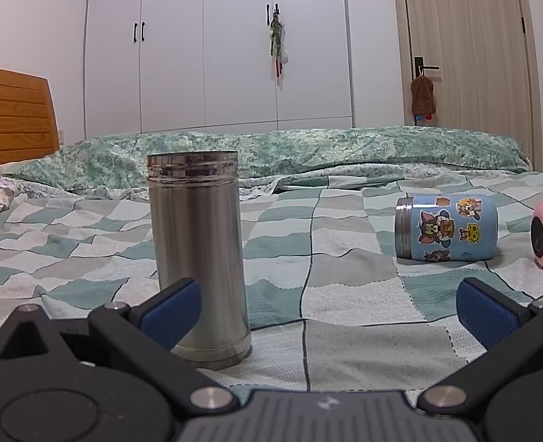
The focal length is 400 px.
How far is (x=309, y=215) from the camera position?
75.2 centimetres

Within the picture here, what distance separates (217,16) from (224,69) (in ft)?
1.122

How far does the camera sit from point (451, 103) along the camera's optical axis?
2.149m

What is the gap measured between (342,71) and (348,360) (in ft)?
7.162

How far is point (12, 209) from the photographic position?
96.8 cm

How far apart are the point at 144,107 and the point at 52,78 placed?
626 millimetres

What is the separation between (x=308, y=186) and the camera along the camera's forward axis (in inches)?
41.48

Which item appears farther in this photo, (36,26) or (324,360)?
(36,26)

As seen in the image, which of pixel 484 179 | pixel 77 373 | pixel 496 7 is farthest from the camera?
pixel 496 7

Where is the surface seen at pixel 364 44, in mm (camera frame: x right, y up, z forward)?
(528, 1026, 2139)

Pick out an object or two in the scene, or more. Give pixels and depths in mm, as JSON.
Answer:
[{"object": "tall brushed stainless-steel cylindrical flask", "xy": [196, 258], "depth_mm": 256}]

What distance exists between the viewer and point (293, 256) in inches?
20.31

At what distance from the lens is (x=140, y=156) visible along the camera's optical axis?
128.1cm

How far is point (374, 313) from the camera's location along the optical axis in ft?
1.073

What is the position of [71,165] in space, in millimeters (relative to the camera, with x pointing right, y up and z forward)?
(-711, 175, 1280)

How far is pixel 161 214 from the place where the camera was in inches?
10.10

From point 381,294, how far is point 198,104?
84.88 inches

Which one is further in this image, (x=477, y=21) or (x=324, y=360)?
(x=477, y=21)
